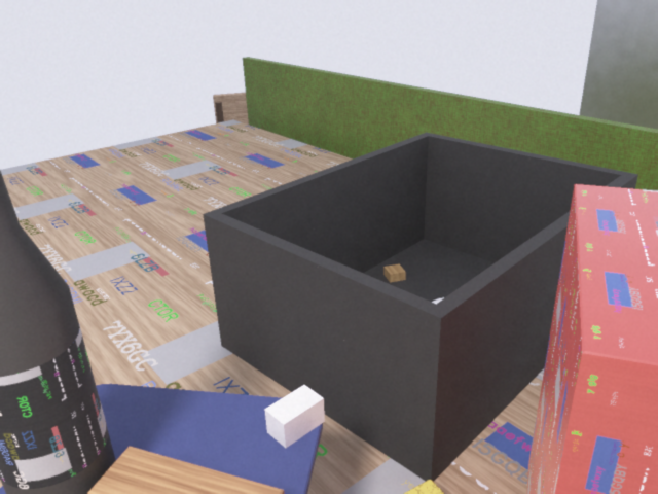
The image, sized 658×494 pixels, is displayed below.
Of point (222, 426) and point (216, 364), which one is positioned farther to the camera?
point (216, 364)

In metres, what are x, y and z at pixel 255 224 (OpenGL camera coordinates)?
(-0.083, 0.025, -0.652)

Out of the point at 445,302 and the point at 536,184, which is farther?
the point at 536,184

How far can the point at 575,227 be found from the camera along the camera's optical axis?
0.345m

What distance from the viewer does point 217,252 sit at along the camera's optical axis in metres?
0.619

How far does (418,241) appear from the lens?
35.95 inches

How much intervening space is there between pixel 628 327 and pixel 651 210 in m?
0.140

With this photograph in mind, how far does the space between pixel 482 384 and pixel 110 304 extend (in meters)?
0.509

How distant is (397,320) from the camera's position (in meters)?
0.456

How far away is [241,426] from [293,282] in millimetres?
165

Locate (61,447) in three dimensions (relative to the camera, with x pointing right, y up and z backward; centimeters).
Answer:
(-14.2, -10.6, -30.7)

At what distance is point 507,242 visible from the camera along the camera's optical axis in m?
0.815

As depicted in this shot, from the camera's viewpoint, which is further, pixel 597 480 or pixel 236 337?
pixel 236 337

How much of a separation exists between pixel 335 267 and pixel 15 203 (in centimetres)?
89.1

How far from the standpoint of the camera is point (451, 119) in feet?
3.687

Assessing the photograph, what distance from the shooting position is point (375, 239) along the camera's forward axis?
82.8 centimetres

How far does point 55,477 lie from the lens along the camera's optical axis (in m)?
0.312
